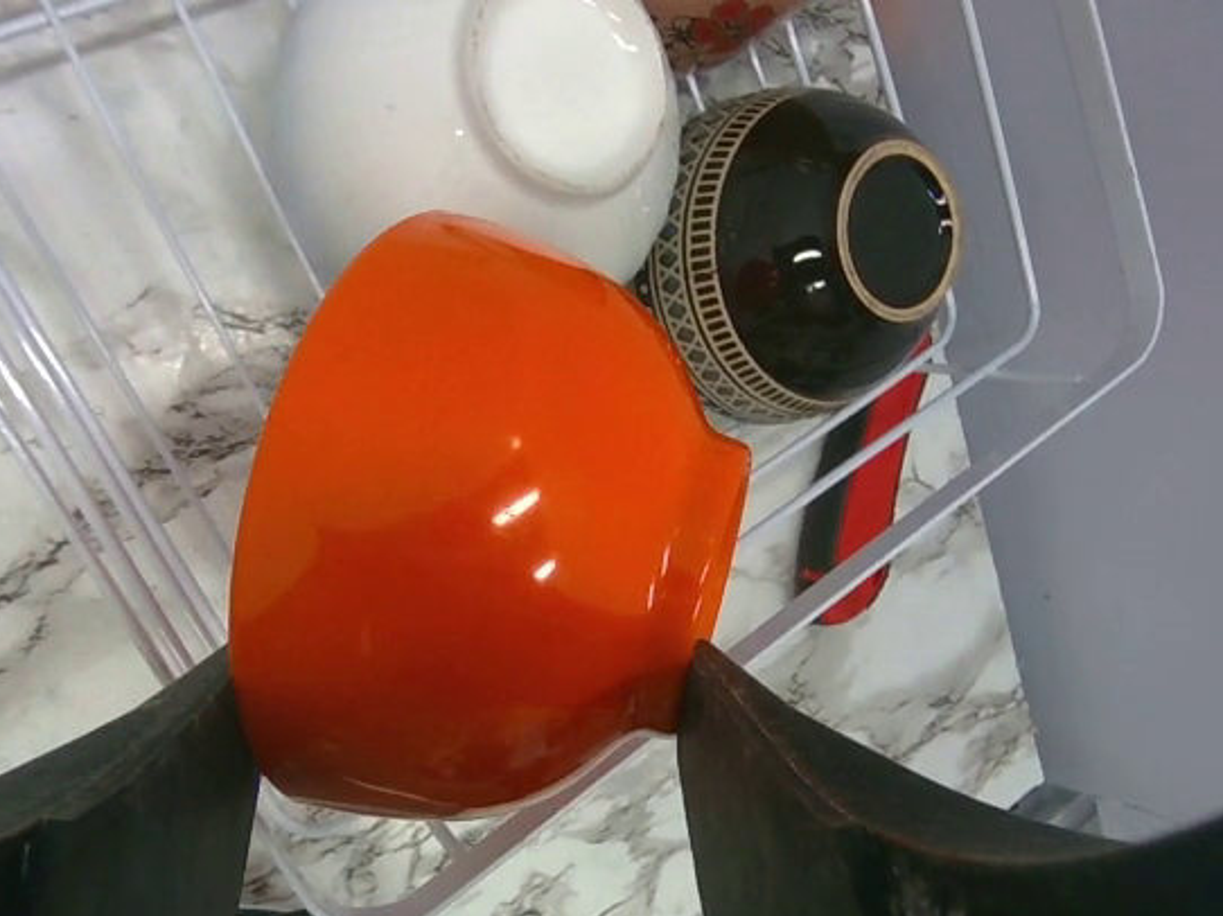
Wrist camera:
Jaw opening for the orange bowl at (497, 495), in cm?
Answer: 6.9 centimeters.
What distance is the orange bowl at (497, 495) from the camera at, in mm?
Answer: 113 millimeters.
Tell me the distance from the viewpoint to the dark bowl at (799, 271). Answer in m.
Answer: 0.257 meters.
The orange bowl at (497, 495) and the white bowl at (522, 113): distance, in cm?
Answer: 13.0 centimeters.
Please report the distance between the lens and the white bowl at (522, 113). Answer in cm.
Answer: 20.3 centimeters.
